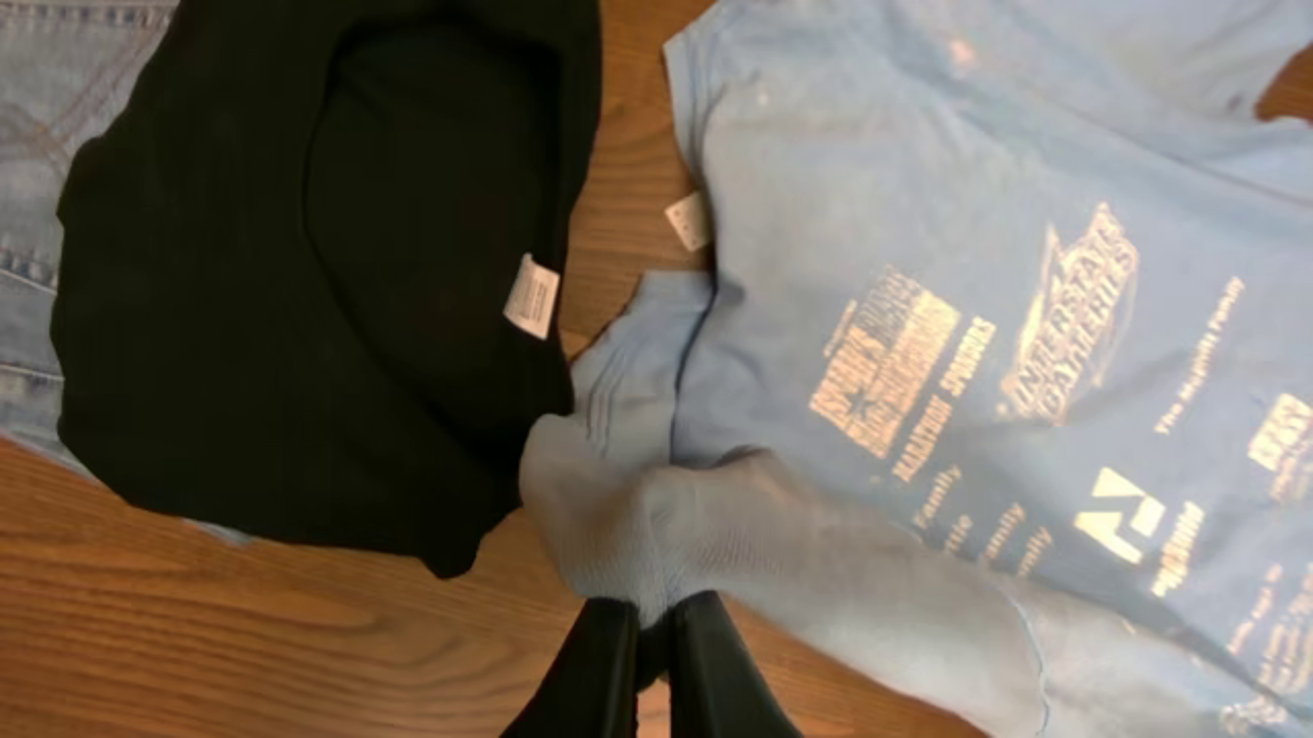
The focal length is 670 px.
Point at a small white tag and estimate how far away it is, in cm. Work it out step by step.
Location: (532, 298)
Opposite edges: (523, 328), (545, 268)
Apparent size = √((545 - 523)² + (328 - 268)²) = 64 px
Real size ≈ 2.5 cm
Depth = focal length · real size / apparent size = 670 · 2.5 / 64 = 26.2 cm
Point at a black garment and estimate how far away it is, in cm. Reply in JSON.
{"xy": [308, 244], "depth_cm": 24.2}
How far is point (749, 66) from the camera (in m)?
0.36
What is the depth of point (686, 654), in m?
0.07
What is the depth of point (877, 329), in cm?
35.5
